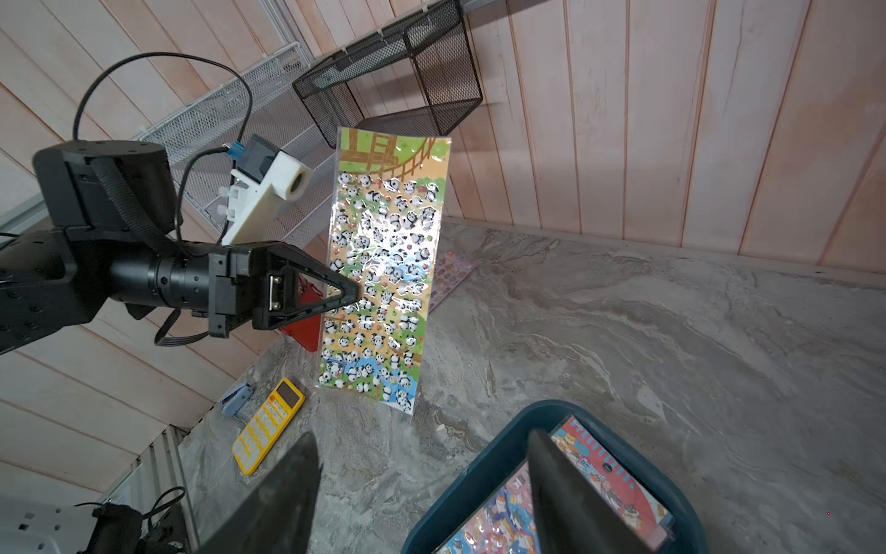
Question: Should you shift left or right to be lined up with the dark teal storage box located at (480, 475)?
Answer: Right.

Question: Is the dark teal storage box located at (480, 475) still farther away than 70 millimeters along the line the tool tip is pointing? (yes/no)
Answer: Yes.

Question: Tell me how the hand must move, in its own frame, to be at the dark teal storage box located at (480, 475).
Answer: Right 58 millimeters / down 242 millimeters / forward 145 millimeters.

